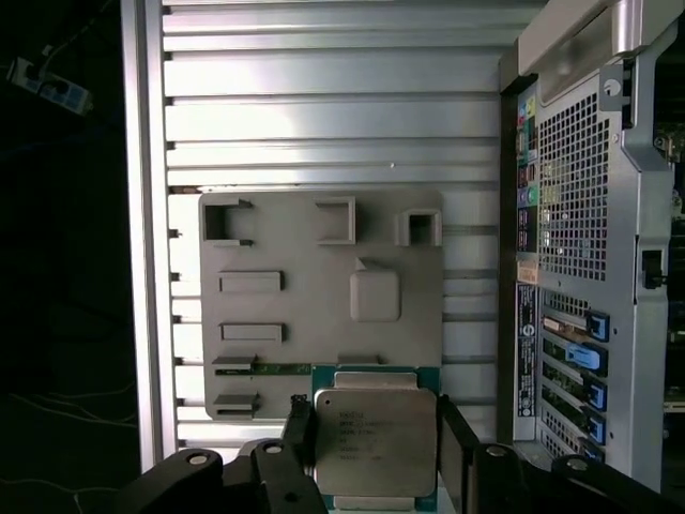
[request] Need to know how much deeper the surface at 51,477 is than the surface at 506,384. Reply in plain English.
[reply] The surface at 51,477 is farther from the camera than the surface at 506,384 by 910 millimeters.
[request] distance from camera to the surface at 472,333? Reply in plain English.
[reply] The camera's distance to the surface at 472,333 comes out to 385 millimeters.
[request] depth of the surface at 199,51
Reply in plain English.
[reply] The camera's distance to the surface at 199,51 comes out to 375 millimeters.
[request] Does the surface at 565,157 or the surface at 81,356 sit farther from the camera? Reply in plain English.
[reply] Of the surface at 565,157 and the surface at 81,356, the one with the larger depth is the surface at 81,356.
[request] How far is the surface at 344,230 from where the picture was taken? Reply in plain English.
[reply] The surface at 344,230 appears at a camera distance of 375 millimeters.
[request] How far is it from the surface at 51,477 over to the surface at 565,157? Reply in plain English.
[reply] The real-world distance between the surface at 51,477 and the surface at 565,157 is approximately 1608 millimeters.
